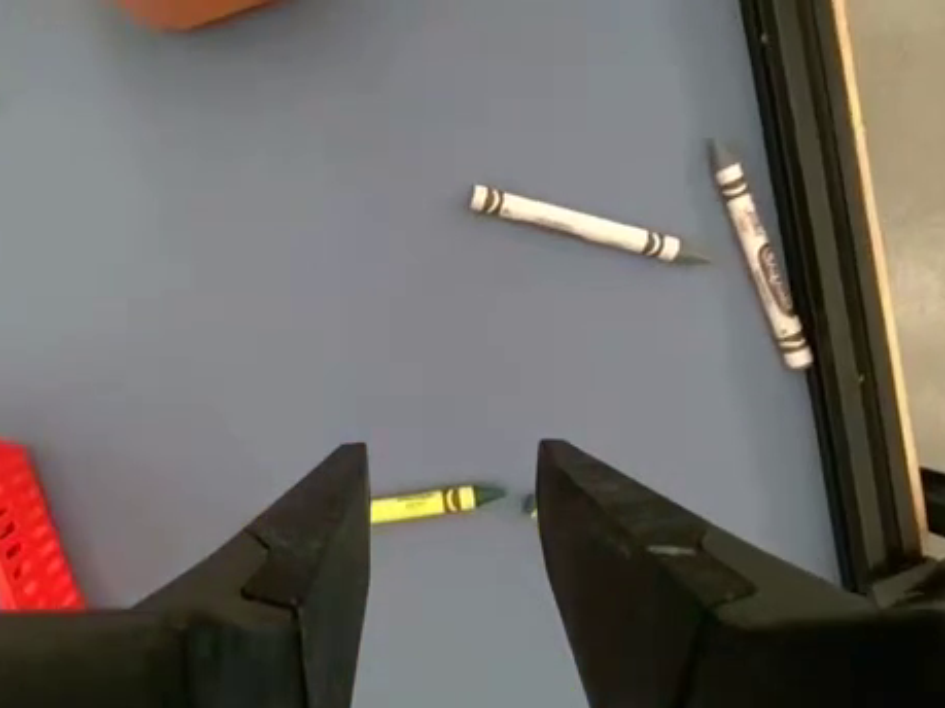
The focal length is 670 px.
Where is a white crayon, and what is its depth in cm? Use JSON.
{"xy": [733, 188], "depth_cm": 24.0}
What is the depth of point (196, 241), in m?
0.250
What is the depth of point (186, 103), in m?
0.246
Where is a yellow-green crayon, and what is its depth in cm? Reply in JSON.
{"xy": [445, 501], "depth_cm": 25.2}
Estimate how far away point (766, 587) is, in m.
0.062
